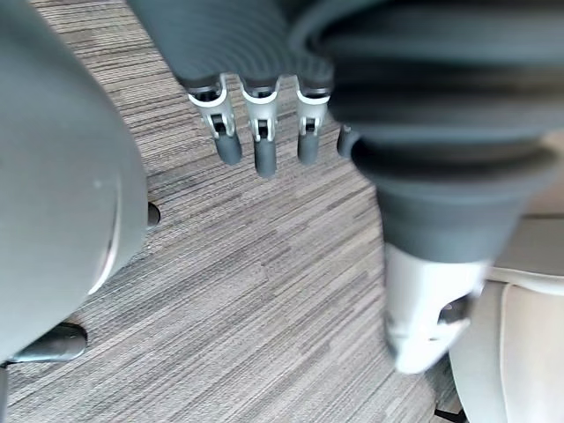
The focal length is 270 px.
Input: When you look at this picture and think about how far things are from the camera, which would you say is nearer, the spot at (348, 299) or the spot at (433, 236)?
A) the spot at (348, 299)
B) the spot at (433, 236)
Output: B)
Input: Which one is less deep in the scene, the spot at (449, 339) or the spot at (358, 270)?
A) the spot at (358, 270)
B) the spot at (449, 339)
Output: B)
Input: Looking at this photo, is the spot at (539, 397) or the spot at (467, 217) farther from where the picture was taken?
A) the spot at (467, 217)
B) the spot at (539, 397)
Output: B)
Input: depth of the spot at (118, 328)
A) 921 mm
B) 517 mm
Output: B)
